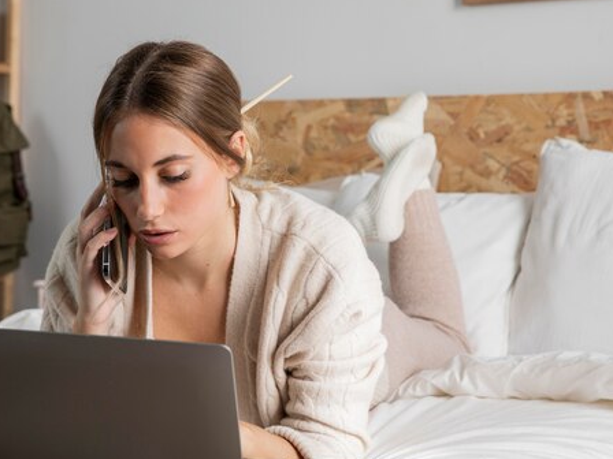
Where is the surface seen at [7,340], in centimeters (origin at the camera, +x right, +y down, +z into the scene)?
(-26, 10, 111)

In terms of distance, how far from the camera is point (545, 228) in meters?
2.37

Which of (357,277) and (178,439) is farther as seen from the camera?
(357,277)

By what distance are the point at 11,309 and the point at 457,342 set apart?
1852mm

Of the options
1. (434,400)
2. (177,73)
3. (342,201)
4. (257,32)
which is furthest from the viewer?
(257,32)

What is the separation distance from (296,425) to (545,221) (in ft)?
3.32

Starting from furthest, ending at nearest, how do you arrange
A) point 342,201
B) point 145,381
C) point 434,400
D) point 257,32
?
point 257,32, point 342,201, point 434,400, point 145,381

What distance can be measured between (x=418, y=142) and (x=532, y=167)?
1.35 feet

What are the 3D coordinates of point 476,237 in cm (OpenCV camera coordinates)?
(33, 1, 249)

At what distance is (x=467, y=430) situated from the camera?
182cm

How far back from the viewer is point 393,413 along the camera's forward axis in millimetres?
1985

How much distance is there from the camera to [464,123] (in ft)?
9.19

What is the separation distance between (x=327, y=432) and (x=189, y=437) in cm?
43

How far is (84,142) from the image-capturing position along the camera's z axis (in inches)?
140

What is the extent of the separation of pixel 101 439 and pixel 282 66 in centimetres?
213

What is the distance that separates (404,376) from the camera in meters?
2.17

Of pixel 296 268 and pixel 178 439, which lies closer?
pixel 178 439

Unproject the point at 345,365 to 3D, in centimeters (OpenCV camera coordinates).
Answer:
(5, 17, 154)

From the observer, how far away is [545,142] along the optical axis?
262 centimetres

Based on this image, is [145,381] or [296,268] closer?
[145,381]

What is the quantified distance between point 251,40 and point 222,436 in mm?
2220

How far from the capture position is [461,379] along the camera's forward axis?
2068 mm

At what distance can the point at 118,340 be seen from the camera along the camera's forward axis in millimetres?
1068
